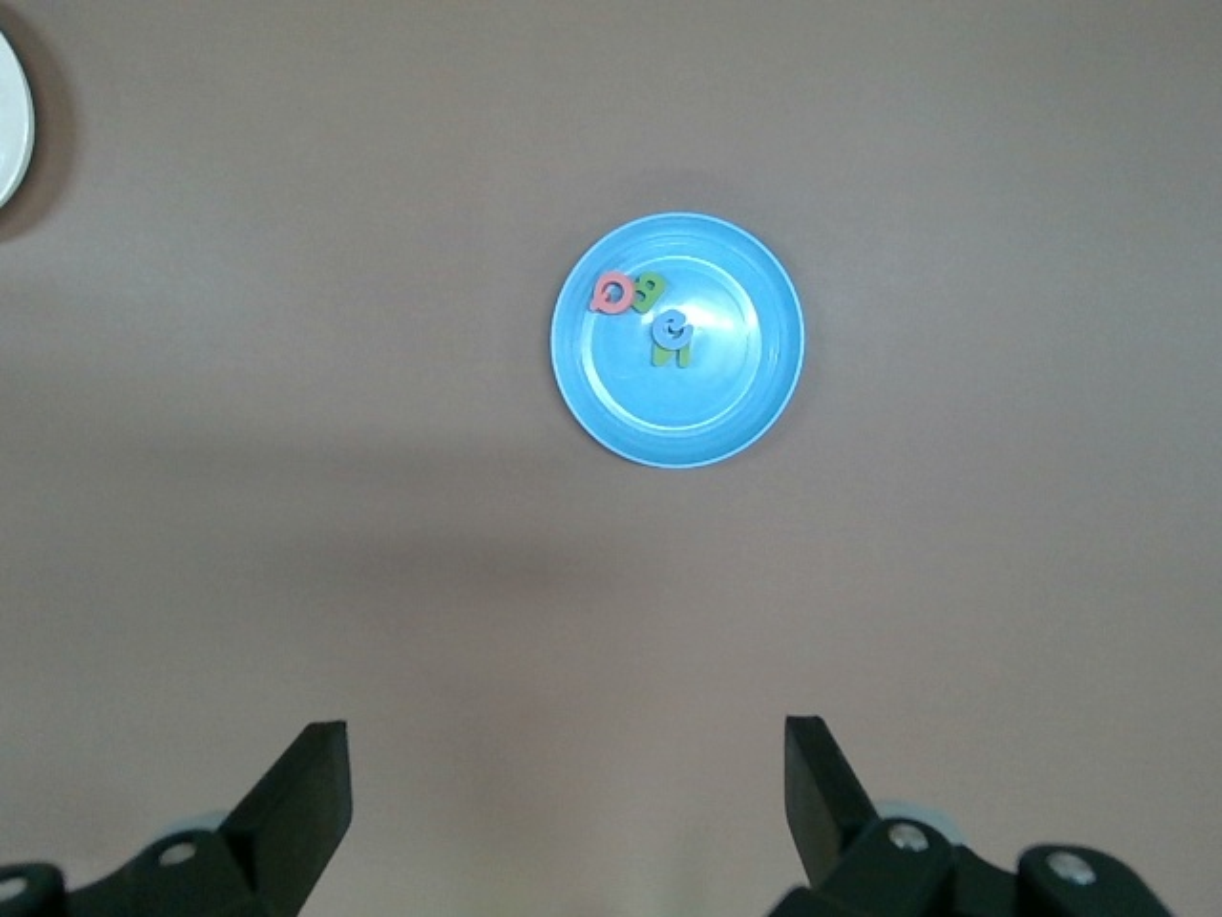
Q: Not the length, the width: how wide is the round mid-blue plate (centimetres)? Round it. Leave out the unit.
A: 20
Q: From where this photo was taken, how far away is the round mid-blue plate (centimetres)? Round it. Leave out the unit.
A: 60
